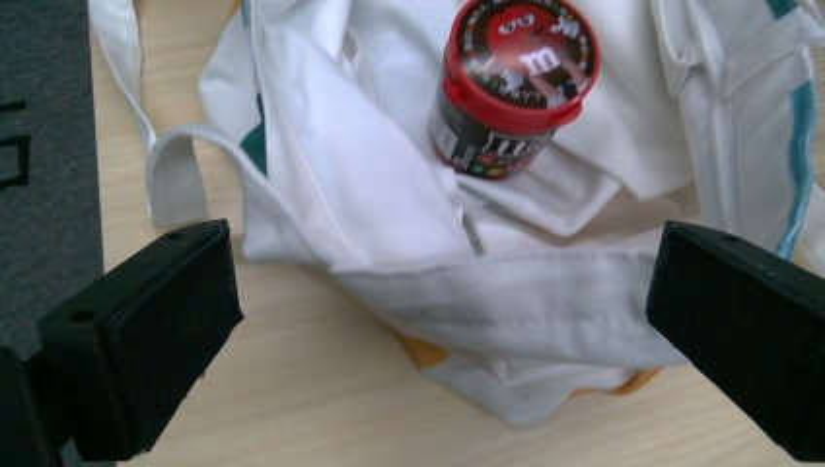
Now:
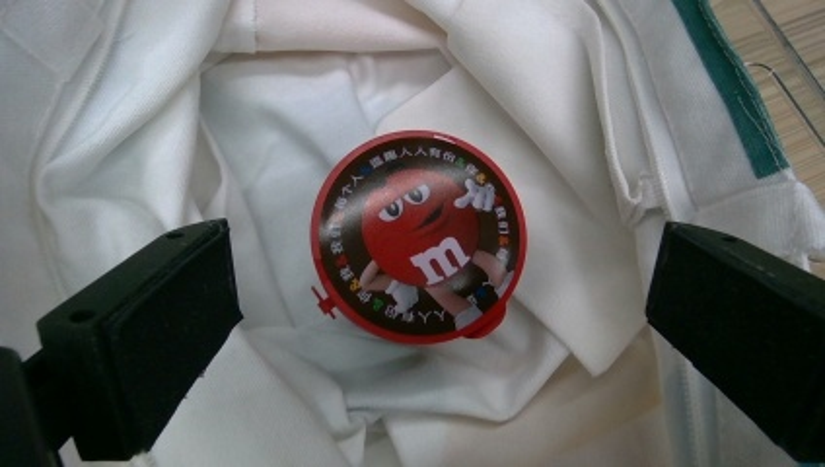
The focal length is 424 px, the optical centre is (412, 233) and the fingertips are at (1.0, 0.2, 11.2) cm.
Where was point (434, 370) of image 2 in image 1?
[517, 181]
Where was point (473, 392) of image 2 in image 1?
[543, 207]
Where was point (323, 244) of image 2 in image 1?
[459, 44]
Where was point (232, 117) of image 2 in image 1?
[362, 16]
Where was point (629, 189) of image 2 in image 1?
[675, 55]
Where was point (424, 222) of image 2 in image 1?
[530, 36]
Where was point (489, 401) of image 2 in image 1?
[554, 218]
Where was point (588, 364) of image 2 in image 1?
[637, 191]
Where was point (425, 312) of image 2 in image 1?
[526, 92]
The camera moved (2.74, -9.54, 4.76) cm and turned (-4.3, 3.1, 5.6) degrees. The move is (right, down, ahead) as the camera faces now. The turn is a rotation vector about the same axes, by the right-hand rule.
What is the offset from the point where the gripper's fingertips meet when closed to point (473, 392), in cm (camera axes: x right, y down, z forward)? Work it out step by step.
In image 1: (543, 207)
Lens distortion: small
Corrected for the turn = (543, 207) rotated by (4.3, -3.1, -5.6) degrees = (515, 164)
Shift in y = 164 - 392 = -228 px
Pixels from centre = 164 - 233 = -69 px
Depth = (focal length × move down - pixels from centre × move ahead) / shift = (424 × (-9.54) - (-69) × 4.76) / (-228) = (-4044.96 - (-328.44)) / (-228) = -3716.52 / (-228) = 16.3 cm
Right of the camera = (x - centre x) × depth / focal length = (473 - 412) × 16.3 / 424 = 2.3 cm
Down from the camera = (y - centre y) × depth / focal length = (392 - 233) × 16.3 / 424 = 6.1 cm
From the fingertips = (right, down, depth) - fingertips = (2.3, 6.1, 16.3) - (1.0, 0.2, 11.2) = (1.3, 5.9, 5.1) cm
Between the fingers? no
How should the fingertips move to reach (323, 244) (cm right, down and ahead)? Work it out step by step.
In image 1: (459, 44)
Lens distortion: small
Corrected for the turn = (459, 44) rotated by (4.3, -3.1, -5.6) degrees = (416, 2)
Shift in y = 2 - 244 = -242 px
Pixels from centre = 2 - 233 = -231 px
Depth = (focal length × move down - pixels from centre × move ahead) / shift = (424 × (-9.54) - (-231) × 4.76) / (-242) = (-4044.96 - (-1099.56)) / (-242) = -2945.4 / (-242) = 12.2 cm
Right of the camera = (x - centre x) × depth / focal length = (323 - 412) × 12.2 / 424 = -2.6 cm
Down from the camera = (y - centre y) × depth / focal length = (244 - 233) × 12.2 / 424 = 0.3 cm
From the fingertips = (right, down, depth) - fingertips = (-2.6, 0.3, 12.2) - (1.0, 0.2, 11.2) = (-3.6, 0.1, 1.0) cm
Between the fingers? maybe
